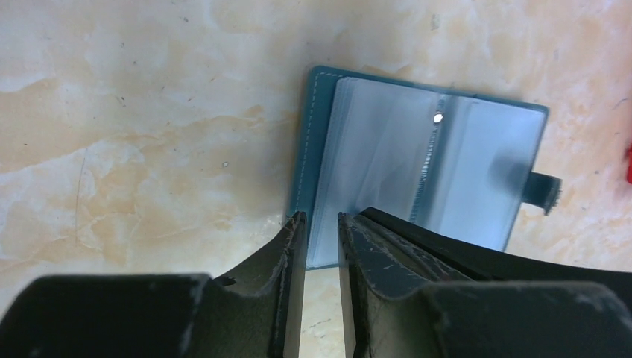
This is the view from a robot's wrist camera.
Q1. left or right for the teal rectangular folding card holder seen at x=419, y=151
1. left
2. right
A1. 2

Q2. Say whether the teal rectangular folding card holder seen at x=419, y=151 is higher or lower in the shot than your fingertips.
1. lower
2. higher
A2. 2

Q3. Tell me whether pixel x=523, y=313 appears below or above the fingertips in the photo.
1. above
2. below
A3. 2

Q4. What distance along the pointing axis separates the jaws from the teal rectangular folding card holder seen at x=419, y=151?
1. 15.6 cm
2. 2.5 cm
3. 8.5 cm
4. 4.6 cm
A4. 4

